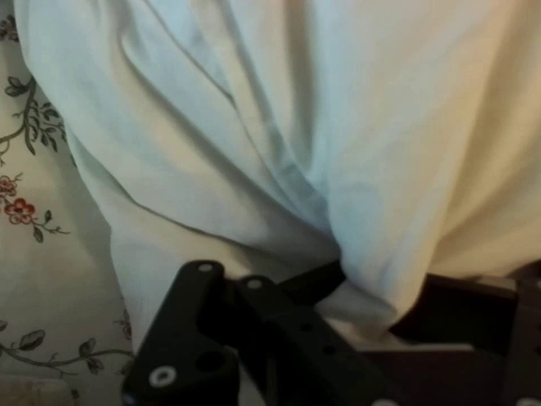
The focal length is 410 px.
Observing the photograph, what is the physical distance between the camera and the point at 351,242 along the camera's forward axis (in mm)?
114

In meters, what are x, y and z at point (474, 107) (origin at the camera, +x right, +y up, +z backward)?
(0.051, 0.024, -0.101)

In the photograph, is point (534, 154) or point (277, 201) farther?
point (277, 201)

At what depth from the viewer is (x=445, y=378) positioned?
0.085 meters

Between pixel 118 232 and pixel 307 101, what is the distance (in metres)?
0.087

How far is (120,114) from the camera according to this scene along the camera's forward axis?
0.467ft

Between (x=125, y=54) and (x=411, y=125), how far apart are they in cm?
9.5

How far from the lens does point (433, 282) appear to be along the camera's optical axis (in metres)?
0.118

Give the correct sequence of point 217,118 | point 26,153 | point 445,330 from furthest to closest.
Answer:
point 26,153, point 217,118, point 445,330

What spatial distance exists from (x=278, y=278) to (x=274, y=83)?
0.065 m

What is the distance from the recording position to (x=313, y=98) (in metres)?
0.118

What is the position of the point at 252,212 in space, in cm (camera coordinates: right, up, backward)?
(-0.6, -0.3, -13.9)

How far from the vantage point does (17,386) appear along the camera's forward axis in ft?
0.573

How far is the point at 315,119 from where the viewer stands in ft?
0.389

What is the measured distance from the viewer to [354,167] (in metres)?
0.109

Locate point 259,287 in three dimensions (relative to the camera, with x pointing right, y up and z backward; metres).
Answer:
(-0.003, -0.024, -0.117)

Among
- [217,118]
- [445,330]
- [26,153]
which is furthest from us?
[26,153]

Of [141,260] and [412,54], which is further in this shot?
[141,260]

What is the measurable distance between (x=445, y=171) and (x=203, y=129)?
0.247 ft

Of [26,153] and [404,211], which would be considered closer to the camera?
[404,211]

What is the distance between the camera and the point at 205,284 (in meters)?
0.114

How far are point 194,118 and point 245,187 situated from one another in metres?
0.028
